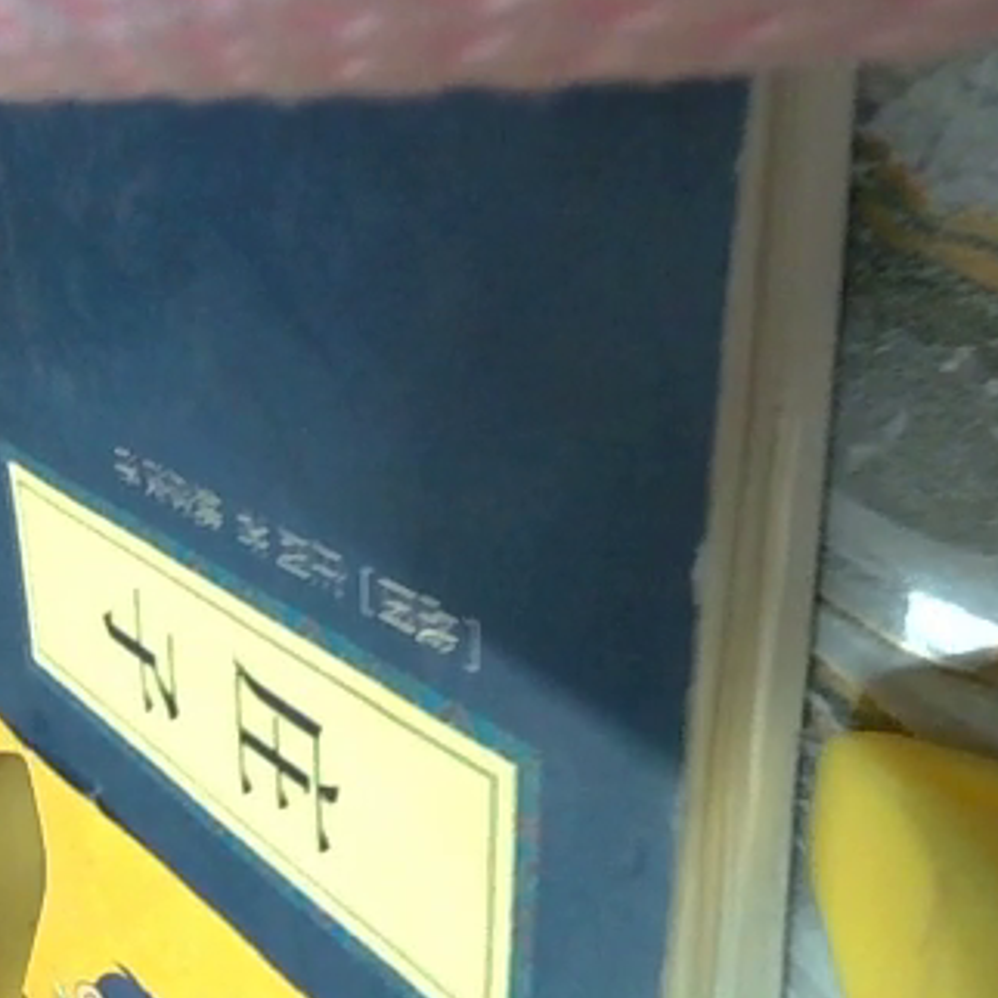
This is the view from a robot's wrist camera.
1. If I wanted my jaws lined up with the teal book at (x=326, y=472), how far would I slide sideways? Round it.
Left by 1 cm
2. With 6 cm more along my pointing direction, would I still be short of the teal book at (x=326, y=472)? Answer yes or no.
No
